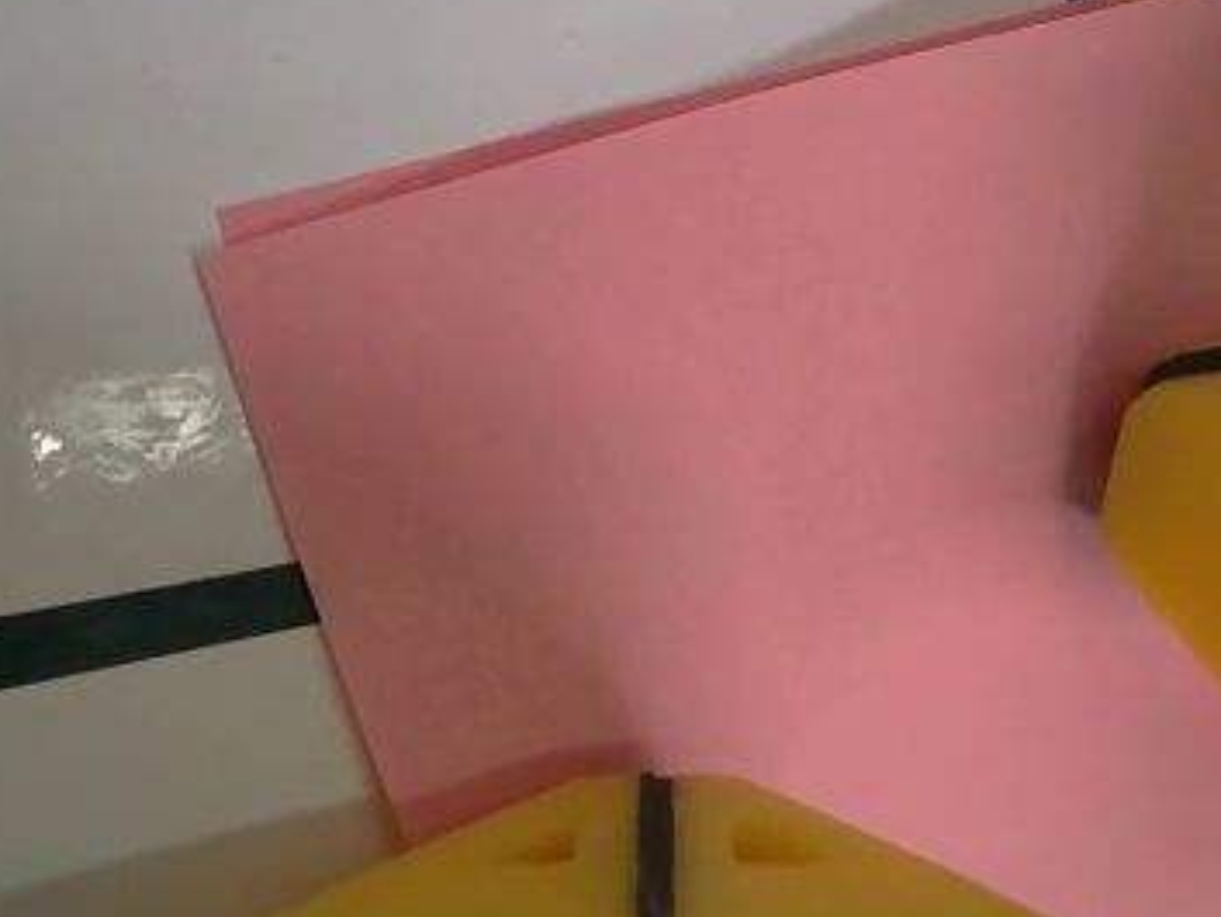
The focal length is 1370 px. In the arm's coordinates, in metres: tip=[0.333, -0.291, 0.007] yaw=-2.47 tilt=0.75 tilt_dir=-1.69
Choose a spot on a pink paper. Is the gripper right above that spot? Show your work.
Pink paper: at (683, 423)
Going straight down, the gripper lands at: (634, 836)
Offset right in the picture ≈ 0.004 m
Offset up in the picture ≈ 0.029 m
Picture right, in the arm's axes = (cos(yaw), sin(yaw)) = (cos(-2.47), sin(-2.47)) = (-0.783, -0.622)
Picture up, in the arm's axes = (-sin(yaw), cos(yaw)) = (0.622, -0.783)
Move = offset right × picture right + offset up × picture up = 0.004 × (-0.783, -0.622) + 0.029 × (0.622, -0.783) = (0.015, -0.025) m
New position = tip + move = (0.333, -0.291) + (0.015, -0.025) = (0.348, -0.316) m
Length of the move = √(0.015² + (-0.025)²) = 0.029 m
Lined up (within 0.02 m)? 0.029 ≥ 0.02, so no
